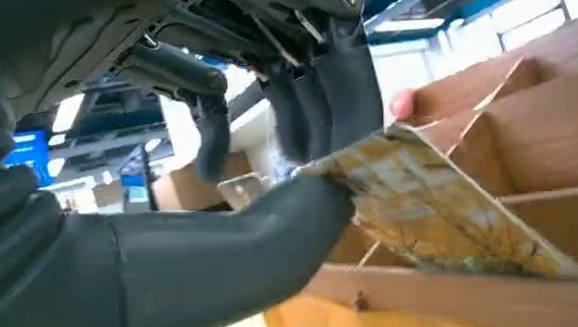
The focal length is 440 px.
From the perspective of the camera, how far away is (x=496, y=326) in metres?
0.10

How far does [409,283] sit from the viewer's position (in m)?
0.13

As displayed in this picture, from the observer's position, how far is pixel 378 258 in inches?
6.32

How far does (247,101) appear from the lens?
2.550ft

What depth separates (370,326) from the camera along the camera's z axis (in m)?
0.15

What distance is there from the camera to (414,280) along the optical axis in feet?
0.41

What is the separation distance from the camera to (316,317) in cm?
18.9

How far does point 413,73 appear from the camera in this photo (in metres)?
0.61

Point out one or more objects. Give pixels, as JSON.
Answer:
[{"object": "card", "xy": [433, 209]}]
